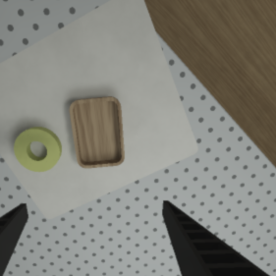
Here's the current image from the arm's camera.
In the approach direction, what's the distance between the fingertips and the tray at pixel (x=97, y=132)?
~21.0cm

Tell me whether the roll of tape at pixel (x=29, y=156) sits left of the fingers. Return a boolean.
True

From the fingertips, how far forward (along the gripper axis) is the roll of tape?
~19.5cm

